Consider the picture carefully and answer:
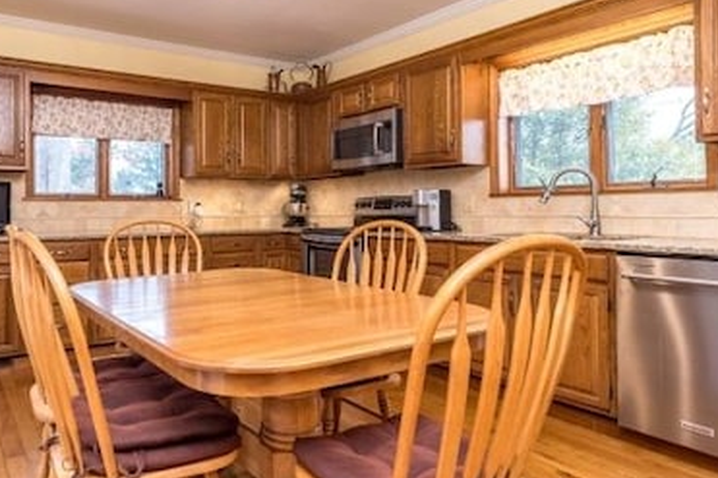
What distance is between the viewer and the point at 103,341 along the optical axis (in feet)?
12.7

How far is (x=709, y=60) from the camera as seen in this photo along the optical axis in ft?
8.77

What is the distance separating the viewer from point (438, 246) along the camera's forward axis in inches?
139

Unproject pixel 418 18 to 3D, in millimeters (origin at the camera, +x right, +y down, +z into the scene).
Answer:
(430, -1662, 4252)

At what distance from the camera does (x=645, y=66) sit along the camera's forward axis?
125 inches

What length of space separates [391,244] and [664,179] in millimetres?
1660

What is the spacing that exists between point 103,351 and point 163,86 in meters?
2.07

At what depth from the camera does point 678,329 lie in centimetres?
251

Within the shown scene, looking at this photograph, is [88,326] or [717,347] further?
[88,326]

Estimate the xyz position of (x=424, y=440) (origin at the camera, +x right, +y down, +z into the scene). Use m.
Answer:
(0.15, 0.49, 1.46)

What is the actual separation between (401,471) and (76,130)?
4058 millimetres

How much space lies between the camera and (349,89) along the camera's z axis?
456 centimetres

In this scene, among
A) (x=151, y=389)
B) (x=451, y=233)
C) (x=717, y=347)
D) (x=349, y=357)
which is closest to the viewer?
(x=349, y=357)

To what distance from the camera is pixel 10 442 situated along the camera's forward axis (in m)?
2.38

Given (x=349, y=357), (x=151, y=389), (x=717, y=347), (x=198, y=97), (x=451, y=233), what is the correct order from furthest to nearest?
(x=198, y=97), (x=451, y=233), (x=717, y=347), (x=151, y=389), (x=349, y=357)

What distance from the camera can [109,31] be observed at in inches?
164

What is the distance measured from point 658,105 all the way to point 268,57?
3254 mm

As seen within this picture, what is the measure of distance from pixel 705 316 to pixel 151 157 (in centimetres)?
395

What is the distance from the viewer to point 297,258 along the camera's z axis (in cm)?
478

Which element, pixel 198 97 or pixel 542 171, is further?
pixel 198 97

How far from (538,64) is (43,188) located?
3633mm

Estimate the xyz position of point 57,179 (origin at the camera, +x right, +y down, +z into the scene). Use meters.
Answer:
(-2.37, -0.47, 4.15)

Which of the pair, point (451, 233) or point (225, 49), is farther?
point (225, 49)
